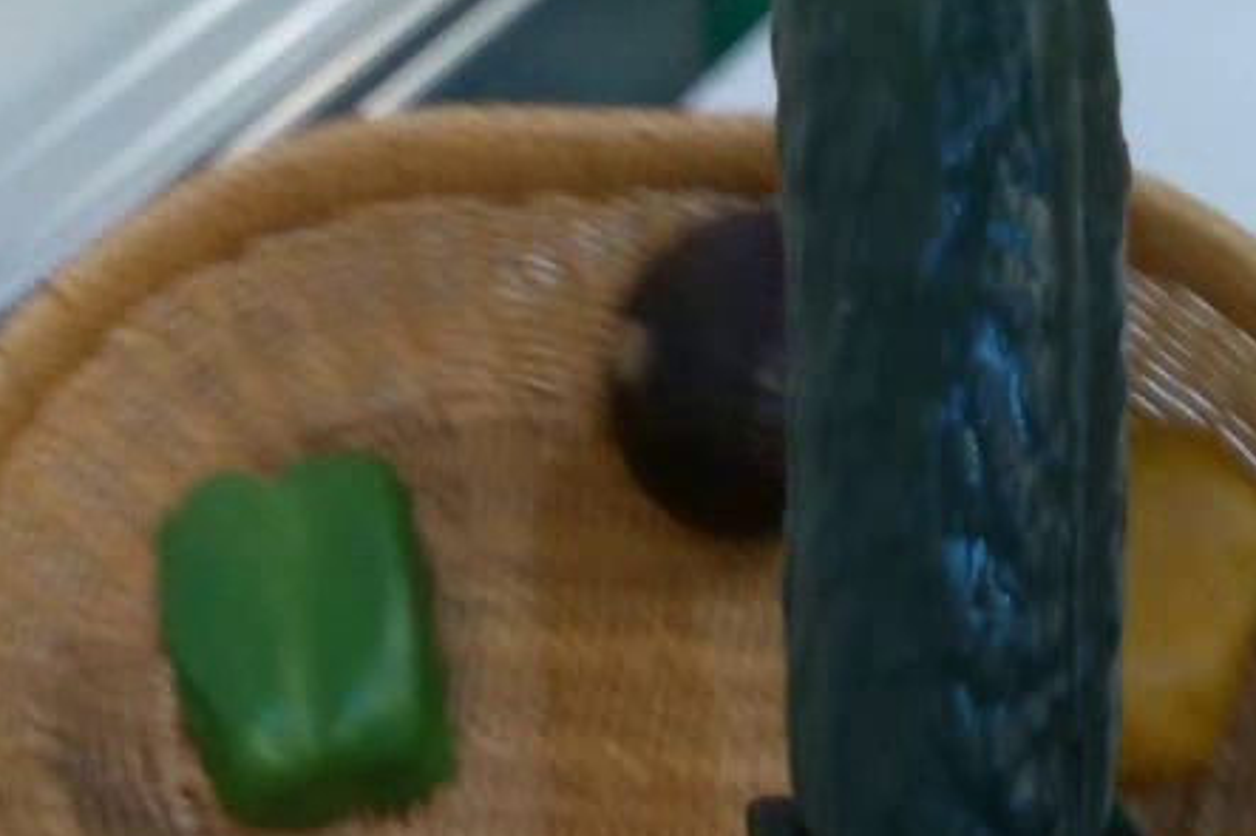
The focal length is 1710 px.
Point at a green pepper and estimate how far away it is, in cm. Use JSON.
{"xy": [304, 633], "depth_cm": 38.8}
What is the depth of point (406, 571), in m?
0.400
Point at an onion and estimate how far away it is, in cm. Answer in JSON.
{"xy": [701, 412], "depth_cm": 40.9}
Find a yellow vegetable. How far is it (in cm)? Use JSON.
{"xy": [1189, 616], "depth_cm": 38.7}
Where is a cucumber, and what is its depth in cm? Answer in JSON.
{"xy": [954, 520], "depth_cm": 15.1}
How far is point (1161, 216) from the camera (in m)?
0.424
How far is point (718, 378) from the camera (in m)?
0.405
